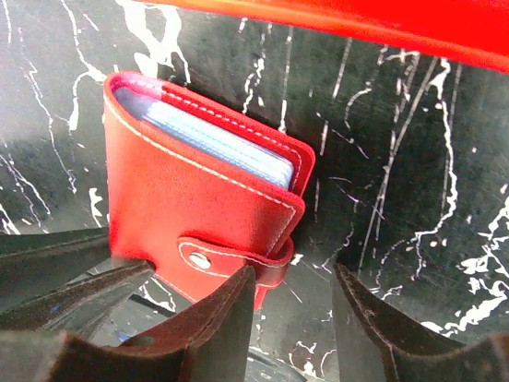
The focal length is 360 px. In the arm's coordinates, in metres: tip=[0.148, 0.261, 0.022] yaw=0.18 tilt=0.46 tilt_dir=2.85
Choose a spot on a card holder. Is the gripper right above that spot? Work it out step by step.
Card holder: pixel (189, 212)
Spot straight below the gripper: (301, 258)
Offset right in the image ≈ -0.034 m
Offset up in the image ≈ 0.031 m
Image right, in the arm's axes = (cos(yaw), sin(yaw)) = (cos(0.18), sin(0.18)) = (0.984, 0.179)
Image up, in the arm's axes = (-sin(yaw), cos(yaw)) = (-0.179, 0.984)
Move = offset right × image right + offset up × image up = -0.034 × (0.984, 0.179) + 0.031 × (-0.179, 0.984) = (-0.039, 0.024) m
Goal = tip + move = (0.148, 0.261) + (-0.039, 0.024) = (0.109, 0.285) m
Length of the move = √((-0.039)² + 0.024²) = 0.046 m
Lined up (within 0.02 m)? 0.046 ≥ 0.02, so no
